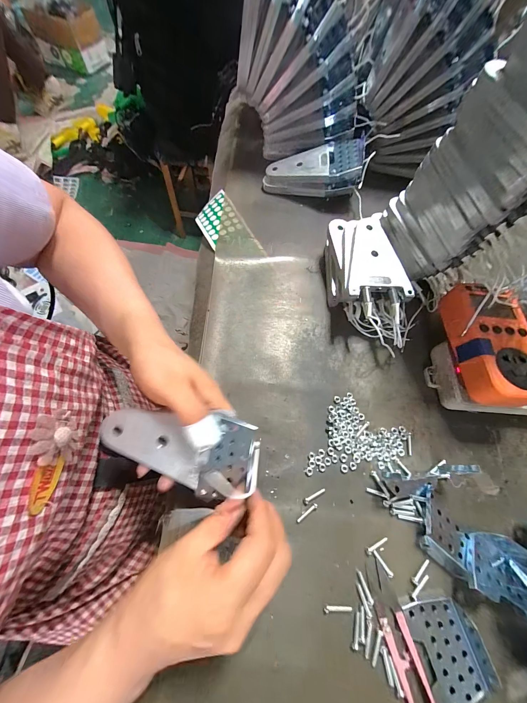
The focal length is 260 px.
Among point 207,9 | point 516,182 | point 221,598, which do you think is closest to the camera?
point 221,598

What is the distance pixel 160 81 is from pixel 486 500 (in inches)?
48.08

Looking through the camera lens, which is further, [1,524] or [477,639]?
[477,639]

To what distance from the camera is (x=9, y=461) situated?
154mm

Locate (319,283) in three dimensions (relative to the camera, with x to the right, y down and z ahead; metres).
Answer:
(0.075, -0.091, 0.347)

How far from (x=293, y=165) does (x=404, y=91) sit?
16.2cm

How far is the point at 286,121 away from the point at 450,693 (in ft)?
2.086

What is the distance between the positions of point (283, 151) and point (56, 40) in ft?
8.098

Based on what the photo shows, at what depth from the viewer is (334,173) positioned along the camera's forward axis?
358mm

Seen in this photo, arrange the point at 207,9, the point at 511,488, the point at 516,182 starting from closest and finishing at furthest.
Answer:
the point at 516,182 < the point at 511,488 < the point at 207,9

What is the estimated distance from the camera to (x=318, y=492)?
0.246 meters

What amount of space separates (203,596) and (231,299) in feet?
0.885

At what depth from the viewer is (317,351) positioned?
0.998 feet

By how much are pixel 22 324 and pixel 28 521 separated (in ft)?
0.412

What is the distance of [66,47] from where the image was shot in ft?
5.343

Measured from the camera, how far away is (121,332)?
8.86 inches

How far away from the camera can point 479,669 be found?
204 mm

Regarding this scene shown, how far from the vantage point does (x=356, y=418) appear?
0.275 metres

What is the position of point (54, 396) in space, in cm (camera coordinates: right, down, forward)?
(-14.5, 3.2, 17.9)

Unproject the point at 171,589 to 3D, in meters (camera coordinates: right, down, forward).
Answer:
(-0.055, 0.141, 0.152)

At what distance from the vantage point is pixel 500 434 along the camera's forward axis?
0.918 ft

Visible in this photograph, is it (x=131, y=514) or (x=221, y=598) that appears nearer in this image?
(x=221, y=598)
